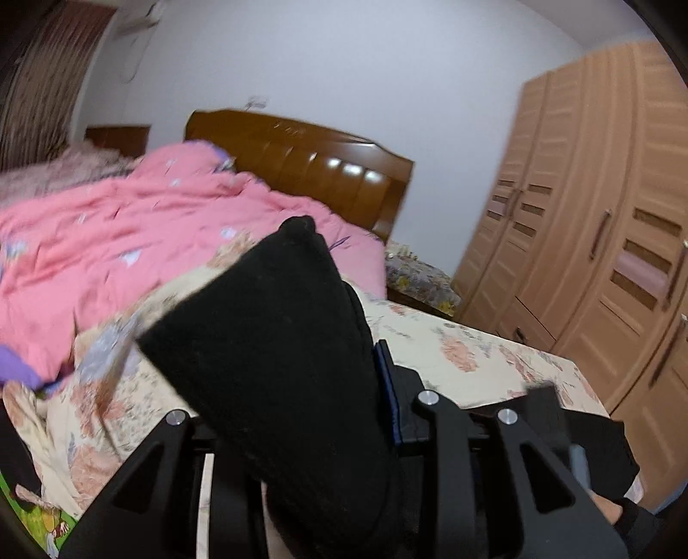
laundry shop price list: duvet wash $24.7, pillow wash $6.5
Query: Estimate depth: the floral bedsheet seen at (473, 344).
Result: 0.5 m or so.
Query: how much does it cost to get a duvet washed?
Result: $24.7
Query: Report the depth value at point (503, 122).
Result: Roughly 1.4 m.
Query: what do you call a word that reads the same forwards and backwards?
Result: it's called a palindrome, like "level".
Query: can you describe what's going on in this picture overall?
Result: it's a bedroom with rumpled bedding and tall closets along the right side. in the foreground a black gripper is holding up a piece of dark fabric over a flower-patterned sheet.
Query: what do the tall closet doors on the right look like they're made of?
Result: wood or wood-look panels
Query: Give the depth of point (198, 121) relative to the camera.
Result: I'd estimate 1.6 m.
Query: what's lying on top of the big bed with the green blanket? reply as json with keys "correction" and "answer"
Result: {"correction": "the blanket isn't green, it's pink", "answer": "the pink blanket is lying rumpled across the bed"}
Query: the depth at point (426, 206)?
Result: Looks like 1.8 m.
